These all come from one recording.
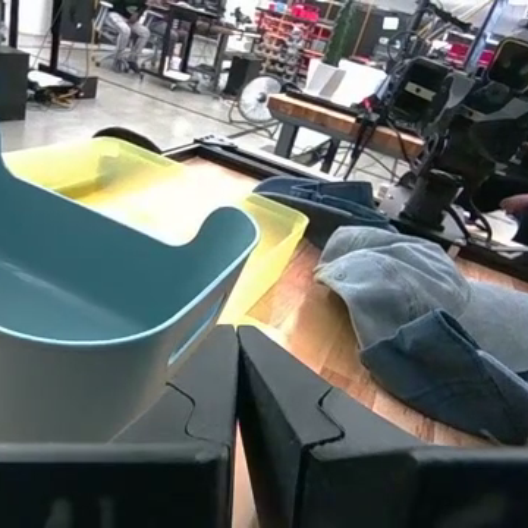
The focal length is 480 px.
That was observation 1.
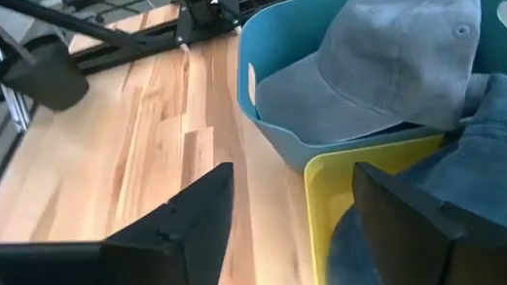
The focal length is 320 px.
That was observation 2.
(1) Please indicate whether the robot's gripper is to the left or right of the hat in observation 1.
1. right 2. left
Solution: 2
